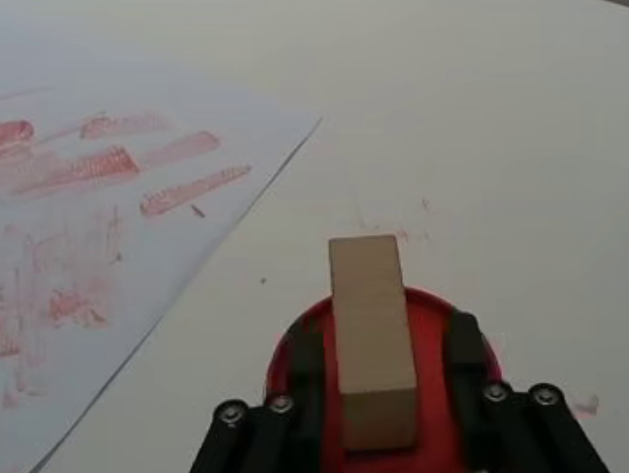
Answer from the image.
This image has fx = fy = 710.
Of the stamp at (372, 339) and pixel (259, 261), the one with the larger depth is pixel (259, 261).
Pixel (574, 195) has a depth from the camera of 248 mm.
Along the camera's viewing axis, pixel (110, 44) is 310 mm out.
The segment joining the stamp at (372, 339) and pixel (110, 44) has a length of 213 mm.
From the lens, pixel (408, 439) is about 157 mm away.
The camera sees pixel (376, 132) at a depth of 271 mm.
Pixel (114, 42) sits 311 mm from the camera.
